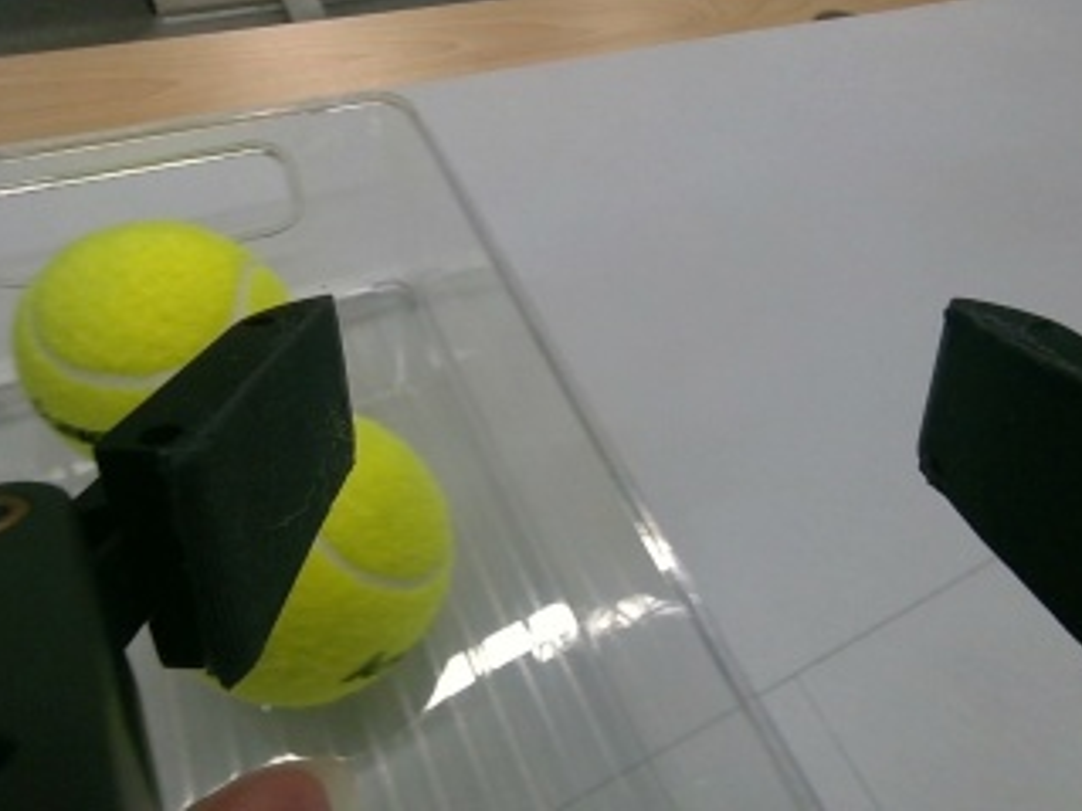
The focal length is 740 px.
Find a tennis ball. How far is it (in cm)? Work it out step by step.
Pixel: (154, 283)
Edges: (25, 389), (220, 238)
Size in pixels = sqrt((220 - 25)^2 + (389 - 238)^2) = 247 px
Actual size ≈ 5.7 cm
Distance = focal length * actual size / size in pixels = 740 * 5.7 / 247 = 17.1 cm
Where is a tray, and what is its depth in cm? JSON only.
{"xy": [568, 700], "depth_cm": 18.6}
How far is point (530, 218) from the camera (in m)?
0.299
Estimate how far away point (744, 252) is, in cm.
30.5
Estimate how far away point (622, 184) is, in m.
0.320
